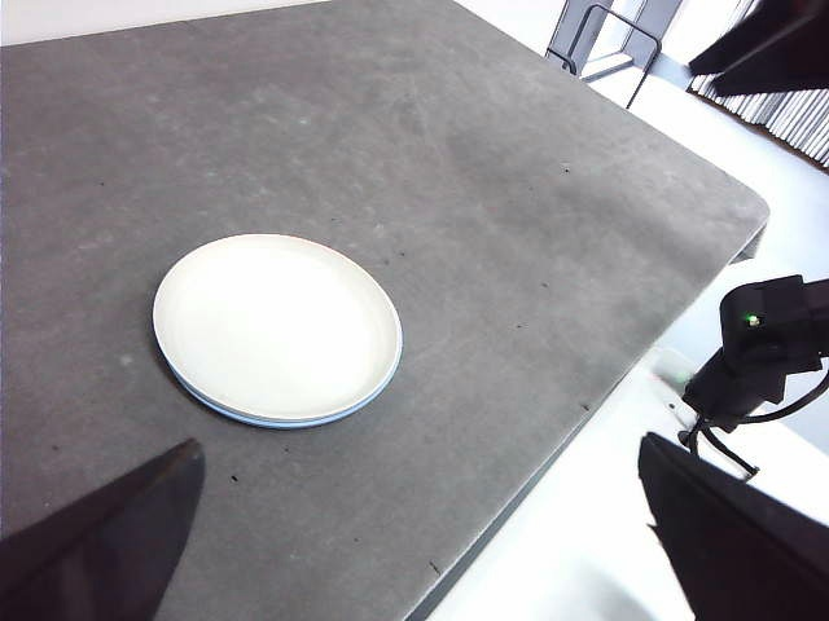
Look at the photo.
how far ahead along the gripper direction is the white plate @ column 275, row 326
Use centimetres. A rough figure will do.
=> 39 cm in the pointing direction.
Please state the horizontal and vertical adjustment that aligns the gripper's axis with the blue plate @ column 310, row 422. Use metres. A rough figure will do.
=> Go 0.09 m left and 0.18 m down.
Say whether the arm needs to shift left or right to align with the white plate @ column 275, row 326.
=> I'd say left.
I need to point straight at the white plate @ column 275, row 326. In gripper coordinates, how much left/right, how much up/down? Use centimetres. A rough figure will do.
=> Shift 14 cm left and 13 cm down.
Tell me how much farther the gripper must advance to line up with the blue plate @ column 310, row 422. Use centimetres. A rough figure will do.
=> Approximately 30 cm.
